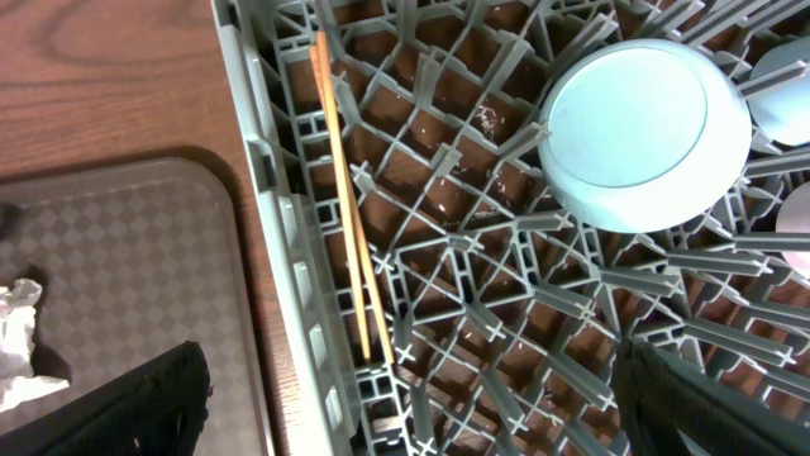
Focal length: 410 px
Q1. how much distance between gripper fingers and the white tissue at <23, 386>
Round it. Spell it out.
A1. Thirty-five centimetres.

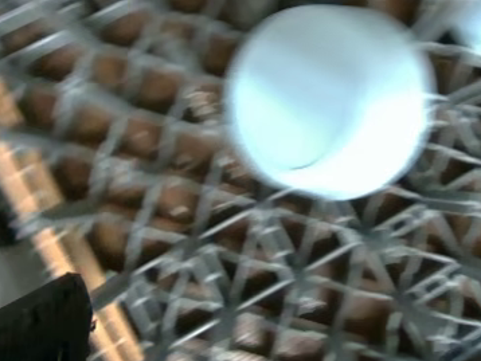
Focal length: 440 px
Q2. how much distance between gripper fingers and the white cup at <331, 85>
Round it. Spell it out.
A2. Fourteen centimetres.

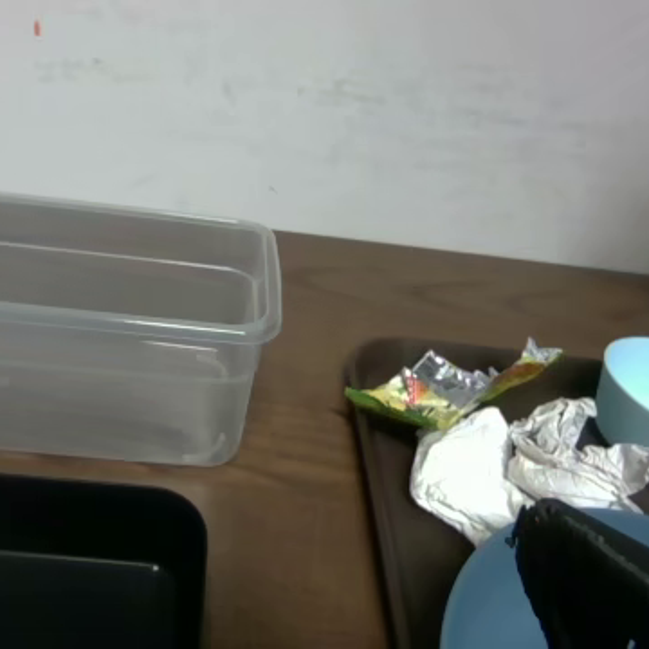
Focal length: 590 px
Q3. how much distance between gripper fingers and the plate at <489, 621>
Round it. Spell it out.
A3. Nineteen centimetres.

